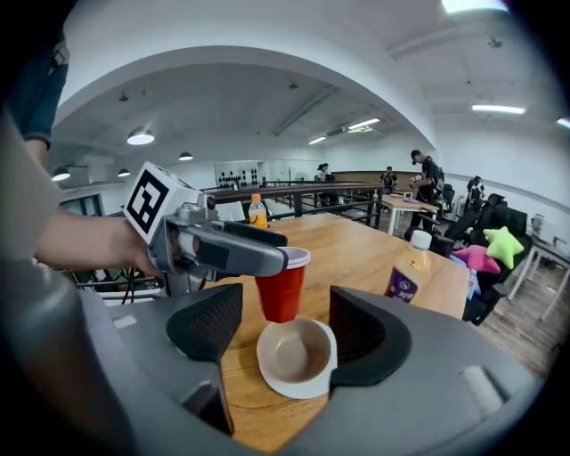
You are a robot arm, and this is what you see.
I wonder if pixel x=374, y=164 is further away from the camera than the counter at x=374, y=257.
Yes.

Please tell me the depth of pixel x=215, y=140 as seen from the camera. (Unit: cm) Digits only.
514.9

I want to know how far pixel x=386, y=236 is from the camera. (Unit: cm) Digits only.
64.5

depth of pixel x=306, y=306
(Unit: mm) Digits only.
300

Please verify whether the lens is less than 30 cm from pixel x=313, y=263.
No.

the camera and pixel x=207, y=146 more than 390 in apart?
No.

